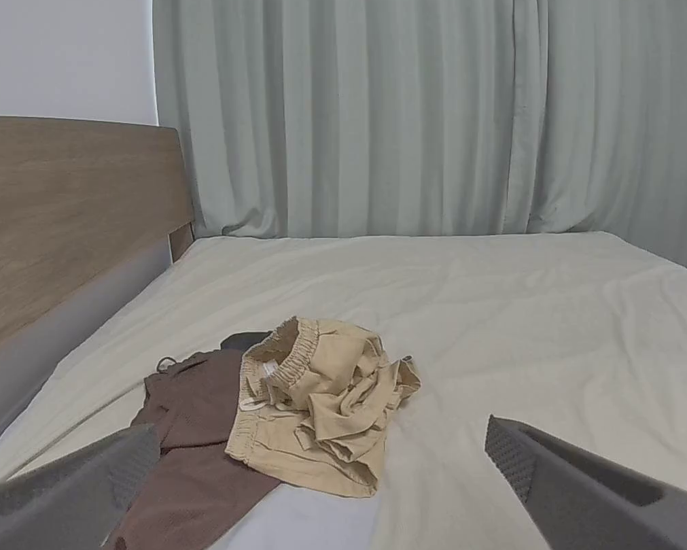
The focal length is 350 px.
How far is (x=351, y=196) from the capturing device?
57.21 inches

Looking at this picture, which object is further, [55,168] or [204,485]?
[55,168]

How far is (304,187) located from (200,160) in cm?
44.1

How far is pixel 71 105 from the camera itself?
711 millimetres

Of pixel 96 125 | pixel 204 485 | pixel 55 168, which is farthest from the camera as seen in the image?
pixel 96 125

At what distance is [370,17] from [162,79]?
874mm

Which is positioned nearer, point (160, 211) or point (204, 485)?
point (204, 485)

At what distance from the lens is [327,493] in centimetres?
35.5

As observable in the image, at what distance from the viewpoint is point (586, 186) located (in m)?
1.442

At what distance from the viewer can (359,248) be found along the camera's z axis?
131.1 cm

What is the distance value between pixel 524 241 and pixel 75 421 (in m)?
1.542

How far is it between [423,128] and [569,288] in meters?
0.843

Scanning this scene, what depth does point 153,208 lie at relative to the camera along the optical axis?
1058mm

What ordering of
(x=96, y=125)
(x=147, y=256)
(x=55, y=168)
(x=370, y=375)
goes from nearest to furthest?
(x=370, y=375) → (x=55, y=168) → (x=96, y=125) → (x=147, y=256)

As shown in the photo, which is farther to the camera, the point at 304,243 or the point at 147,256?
the point at 304,243

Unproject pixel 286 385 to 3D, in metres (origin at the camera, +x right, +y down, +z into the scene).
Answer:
(-0.069, 0.135, 0.420)

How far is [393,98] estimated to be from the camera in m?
1.308

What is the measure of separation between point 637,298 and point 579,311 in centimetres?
24.4

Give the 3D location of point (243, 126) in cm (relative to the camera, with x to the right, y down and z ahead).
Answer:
(-39.0, -58.6, 128.1)

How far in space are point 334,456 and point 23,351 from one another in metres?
0.646

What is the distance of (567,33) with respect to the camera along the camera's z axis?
3.922 ft

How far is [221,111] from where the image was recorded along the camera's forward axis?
1.244m

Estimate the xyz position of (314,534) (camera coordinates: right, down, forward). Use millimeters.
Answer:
(-24, 257, 305)
